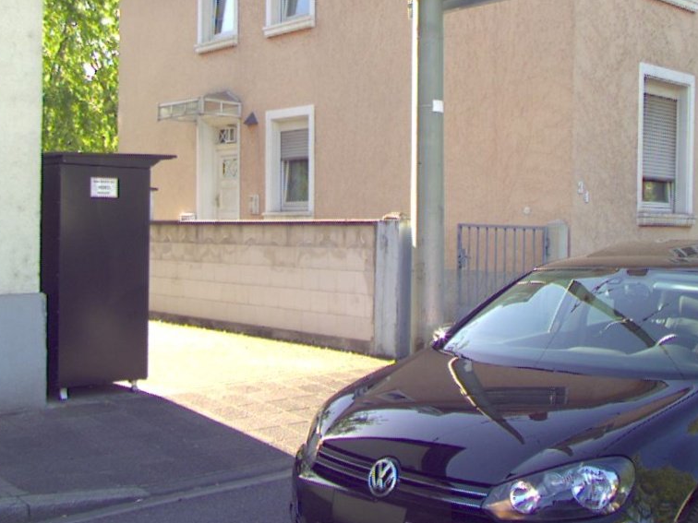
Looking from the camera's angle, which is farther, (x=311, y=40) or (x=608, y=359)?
(x=311, y=40)

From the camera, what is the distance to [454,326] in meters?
4.78

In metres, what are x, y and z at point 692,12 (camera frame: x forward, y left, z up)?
(14.49, -5.24, 3.69)

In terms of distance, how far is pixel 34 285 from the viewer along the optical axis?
701 centimetres

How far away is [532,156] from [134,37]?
1081 centimetres

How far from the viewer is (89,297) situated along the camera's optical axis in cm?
736

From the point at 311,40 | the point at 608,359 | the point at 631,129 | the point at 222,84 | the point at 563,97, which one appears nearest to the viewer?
the point at 608,359

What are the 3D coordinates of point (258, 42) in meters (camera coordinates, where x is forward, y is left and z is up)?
(16.96, 1.70, 3.94)

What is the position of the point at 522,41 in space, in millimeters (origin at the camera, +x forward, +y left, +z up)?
(12908, -2379, 2947)

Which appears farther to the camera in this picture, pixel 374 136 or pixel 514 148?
pixel 374 136

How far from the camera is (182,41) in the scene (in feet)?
61.4

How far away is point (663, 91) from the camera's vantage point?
47.0ft

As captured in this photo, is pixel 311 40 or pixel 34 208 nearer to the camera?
pixel 34 208

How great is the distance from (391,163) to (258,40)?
4.08m

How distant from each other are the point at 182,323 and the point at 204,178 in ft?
20.6

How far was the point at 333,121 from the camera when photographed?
1559cm

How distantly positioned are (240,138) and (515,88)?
6.21 meters

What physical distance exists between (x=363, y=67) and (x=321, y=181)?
6.65ft

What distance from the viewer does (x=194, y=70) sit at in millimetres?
18404

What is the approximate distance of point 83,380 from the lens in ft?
24.1

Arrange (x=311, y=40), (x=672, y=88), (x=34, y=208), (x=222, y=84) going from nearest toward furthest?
(x=34, y=208) → (x=672, y=88) → (x=311, y=40) → (x=222, y=84)

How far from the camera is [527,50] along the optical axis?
12869 millimetres

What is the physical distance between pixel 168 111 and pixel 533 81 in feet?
24.9
